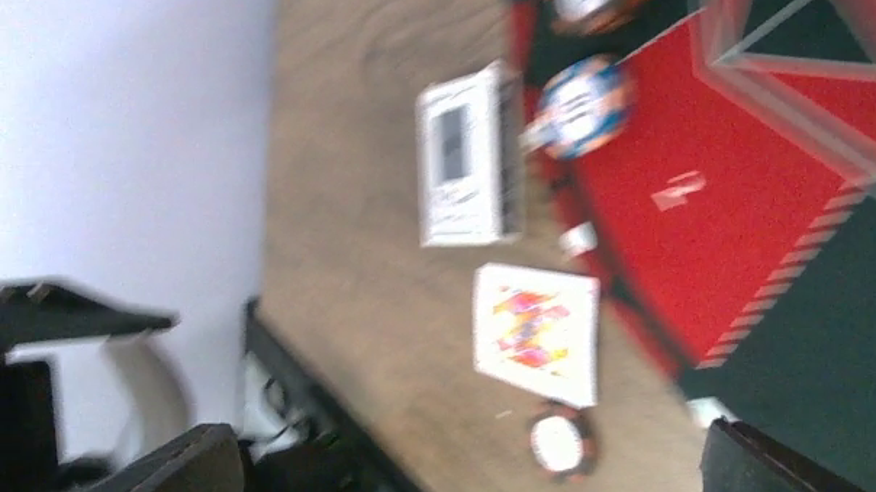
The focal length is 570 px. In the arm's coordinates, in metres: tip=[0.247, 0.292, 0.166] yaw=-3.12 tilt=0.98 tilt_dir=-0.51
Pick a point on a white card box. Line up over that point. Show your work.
White card box: at (469, 124)
Where the gripper would land: (829, 354)
Error right in the image ≈ -0.166 m
Error up in the image ≈ 0.103 m
Image right, in the arm's axes = (cos(yaw), sin(yaw)) = (cos(-3.12), sin(-3.12)) = (-1.000, -0.022)
Image up, in the arm's axes = (-sin(yaw), cos(yaw)) = (0.022, -1.000)
Move = error right * image right + error up * image up = -0.166 * (-1.000, -0.022) + 0.103 * (0.022, -1.000) = (0.168, -0.099) m
Goal = tip + move = (0.247, 0.292) + (0.168, -0.099) = (0.415, 0.193) m
Length of the move = sqrt(0.168^2 + (-0.099)^2) = 0.195 m
Lined up already (within 0.02 m)? 0.195 >= 0.02, so no
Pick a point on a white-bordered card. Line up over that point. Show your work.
White-bordered card: at (537, 317)
Where the gripper would land: (829, 354)
Error right in the image ≈ -0.136 m
Error up in the image ≈ 0.001 m
Image right, in the arm's axes = (cos(yaw), sin(yaw)) = (cos(-3.12), sin(-3.12)) = (-1.000, -0.022)
Image up, in the arm's axes = (-sin(yaw), cos(yaw)) = (0.022, -1.000)
Move = error right * image right + error up * image up = -0.136 * (-1.000, -0.022) + 0.001 * (0.022, -1.000) = (0.136, 0.002) m
Goal = tip + move = (0.247, 0.292) + (0.136, 0.002) = (0.383, 0.294) m
Length of the move = sqrt(0.136^2 + 0.002^2) = 0.136 m
Lined up already (within 0.02 m)? 0.136 >= 0.02, so no
